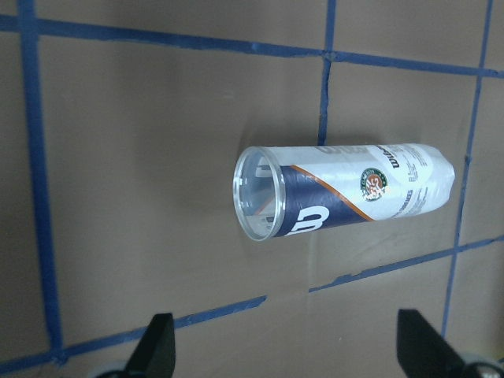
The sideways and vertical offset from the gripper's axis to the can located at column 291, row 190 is 1.5 cm to the right and 4.6 cm up.
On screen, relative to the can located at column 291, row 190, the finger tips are lower.
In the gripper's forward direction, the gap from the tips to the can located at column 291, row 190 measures 11.1 cm.
